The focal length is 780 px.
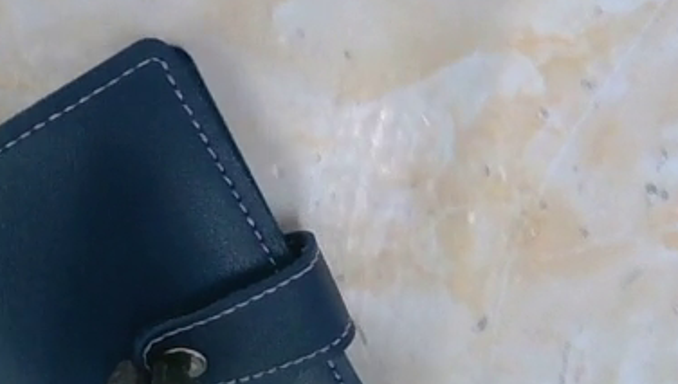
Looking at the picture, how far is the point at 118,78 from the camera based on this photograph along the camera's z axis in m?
0.141

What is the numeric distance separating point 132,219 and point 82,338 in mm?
26

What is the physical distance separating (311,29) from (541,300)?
75 millimetres

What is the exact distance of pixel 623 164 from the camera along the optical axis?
6.80 inches

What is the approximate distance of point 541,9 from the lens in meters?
0.163

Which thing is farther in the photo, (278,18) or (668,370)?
(668,370)

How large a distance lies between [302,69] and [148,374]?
65 millimetres

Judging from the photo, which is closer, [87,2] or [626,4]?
[87,2]

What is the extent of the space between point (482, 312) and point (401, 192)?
0.106 ft

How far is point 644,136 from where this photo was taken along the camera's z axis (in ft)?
0.567

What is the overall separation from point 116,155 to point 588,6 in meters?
0.095

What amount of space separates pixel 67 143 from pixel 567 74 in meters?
0.098

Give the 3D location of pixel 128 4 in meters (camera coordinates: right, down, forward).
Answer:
(-0.040, -0.035, 0.146)

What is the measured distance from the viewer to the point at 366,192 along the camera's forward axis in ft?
0.533

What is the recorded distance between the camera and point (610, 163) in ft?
0.565

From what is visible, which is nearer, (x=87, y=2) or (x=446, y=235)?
(x=87, y=2)

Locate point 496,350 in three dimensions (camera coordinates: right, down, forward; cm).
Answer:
(3.3, 3.4, 17.5)

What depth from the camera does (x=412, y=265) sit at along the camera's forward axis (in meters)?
0.167

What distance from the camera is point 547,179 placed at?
170mm

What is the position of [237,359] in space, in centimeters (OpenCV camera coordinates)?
(-2.0, 3.4, 15.4)

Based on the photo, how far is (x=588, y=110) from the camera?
0.169m
